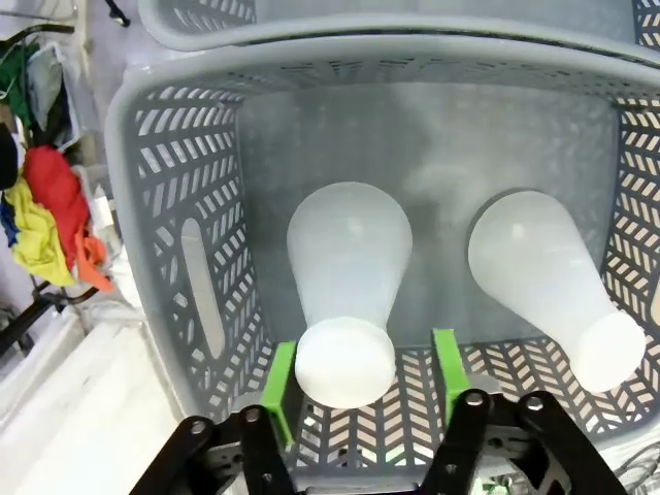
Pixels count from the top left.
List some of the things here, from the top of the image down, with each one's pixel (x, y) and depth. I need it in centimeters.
1. gray plastic basket: [212, 155]; 20.4 cm
2. red cloth: [52, 183]; 97.1 cm
3. white plastic bottle: [350, 244]; 19.6 cm
4. yellow cloth: [37, 249]; 99.7 cm
5. orange cloth: [90, 252]; 107.2 cm
6. white plastic bottle: [527, 253]; 19.6 cm

